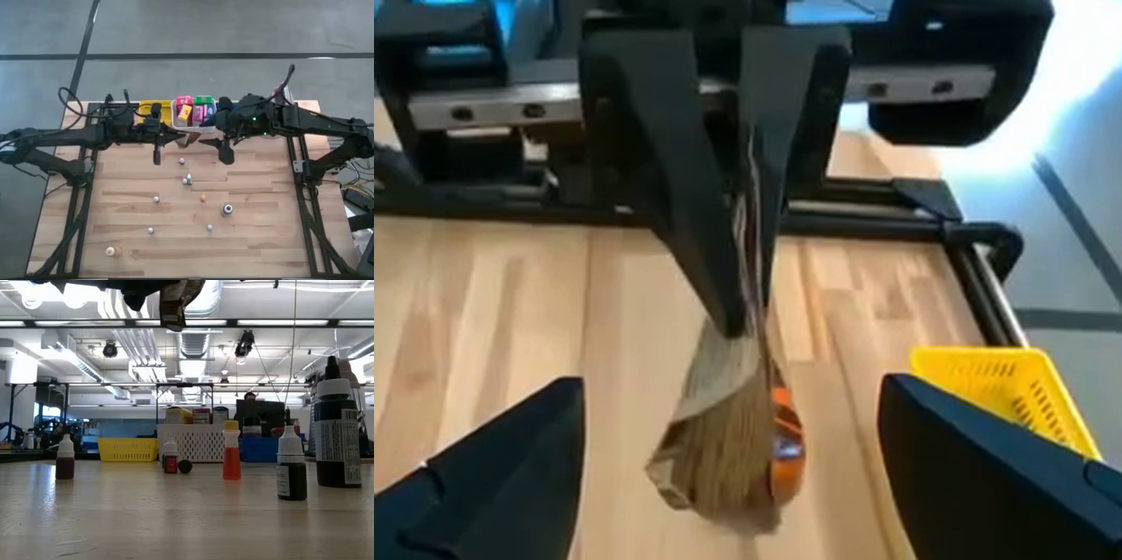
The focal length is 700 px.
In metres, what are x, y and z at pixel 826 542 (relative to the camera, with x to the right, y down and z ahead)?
(0.052, 0.176, 0.472)

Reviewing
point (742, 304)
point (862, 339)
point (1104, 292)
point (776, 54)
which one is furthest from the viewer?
point (1104, 292)

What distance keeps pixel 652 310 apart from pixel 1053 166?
218.7cm

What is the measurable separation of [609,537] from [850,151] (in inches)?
19.63

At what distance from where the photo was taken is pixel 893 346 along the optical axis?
23.87 inches

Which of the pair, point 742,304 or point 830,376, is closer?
point 742,304

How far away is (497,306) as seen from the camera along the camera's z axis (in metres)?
0.558

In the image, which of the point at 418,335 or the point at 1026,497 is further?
the point at 418,335

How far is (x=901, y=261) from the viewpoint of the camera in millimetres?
687

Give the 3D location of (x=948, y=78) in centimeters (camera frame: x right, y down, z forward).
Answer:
(5.7, -5.8, 20.8)

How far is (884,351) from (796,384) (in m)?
0.091

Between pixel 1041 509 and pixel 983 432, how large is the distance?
0.053 ft

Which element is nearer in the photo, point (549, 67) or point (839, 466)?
point (549, 67)

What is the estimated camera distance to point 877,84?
0.208m

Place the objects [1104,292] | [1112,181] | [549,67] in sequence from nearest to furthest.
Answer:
[549,67]
[1104,292]
[1112,181]

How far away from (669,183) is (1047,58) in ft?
10.560

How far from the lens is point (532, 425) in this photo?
8.2cm

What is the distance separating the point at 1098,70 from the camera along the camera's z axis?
298.8 cm

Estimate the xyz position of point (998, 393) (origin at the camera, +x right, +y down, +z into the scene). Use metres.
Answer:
(0.191, 0.088, 0.557)

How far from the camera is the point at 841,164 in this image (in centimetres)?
76.2

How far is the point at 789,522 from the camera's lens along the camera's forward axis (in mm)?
476

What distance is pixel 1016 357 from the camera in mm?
545

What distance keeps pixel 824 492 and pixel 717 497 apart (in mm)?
363
